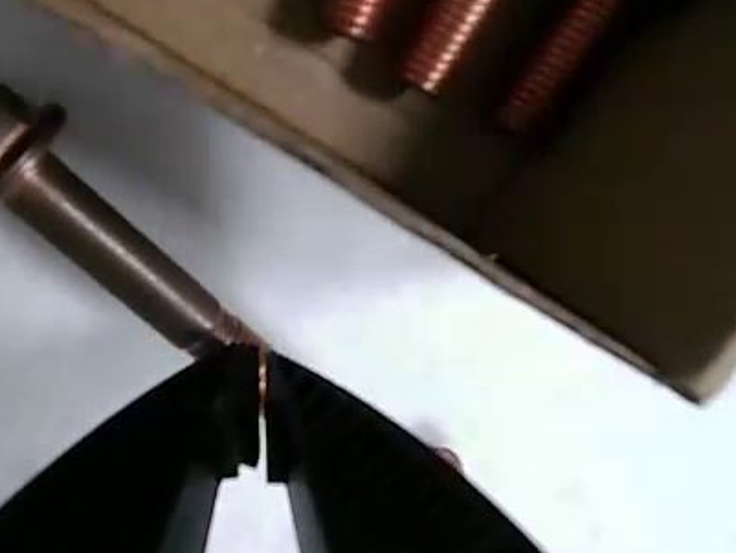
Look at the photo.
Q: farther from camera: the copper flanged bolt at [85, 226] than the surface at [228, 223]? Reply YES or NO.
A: NO
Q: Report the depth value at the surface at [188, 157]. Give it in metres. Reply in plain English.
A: Looking through the camera, the surface at [188, 157] is about 0.13 m away.
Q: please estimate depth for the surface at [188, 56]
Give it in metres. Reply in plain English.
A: In this image, the depth of the surface at [188, 56] is roughly 0.12 m.
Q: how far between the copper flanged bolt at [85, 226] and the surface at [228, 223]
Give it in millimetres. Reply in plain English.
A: The copper flanged bolt at [85, 226] and the surface at [228, 223] sit about 29 mm from each other.
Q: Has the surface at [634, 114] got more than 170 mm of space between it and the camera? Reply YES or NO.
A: NO
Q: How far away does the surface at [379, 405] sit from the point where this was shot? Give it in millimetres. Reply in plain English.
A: The z-distance from the camera to the surface at [379, 405] is 155 mm.
